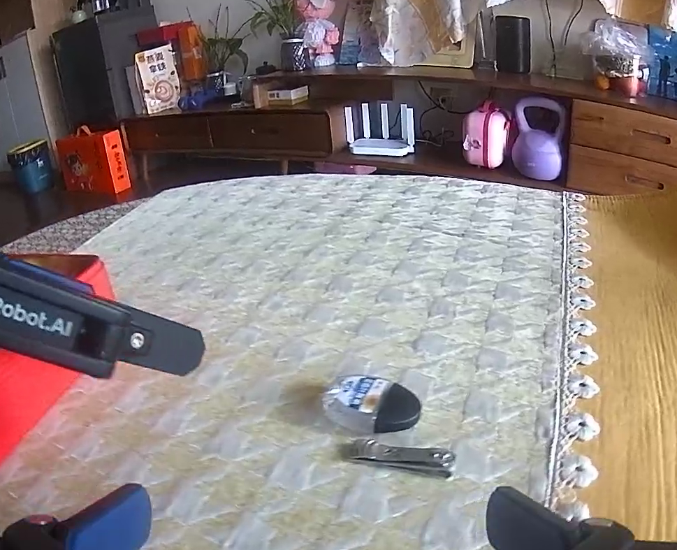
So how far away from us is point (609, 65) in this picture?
about 1.38 m

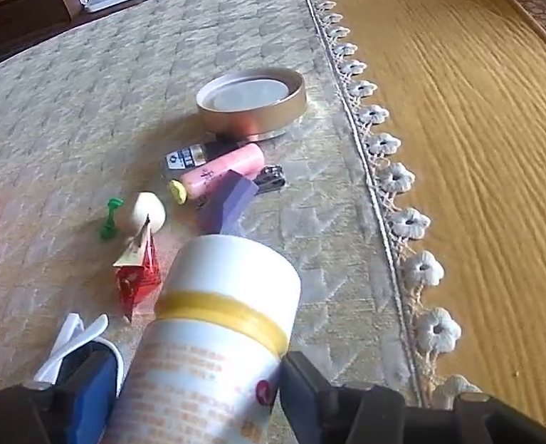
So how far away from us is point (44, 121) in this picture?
about 0.47 m

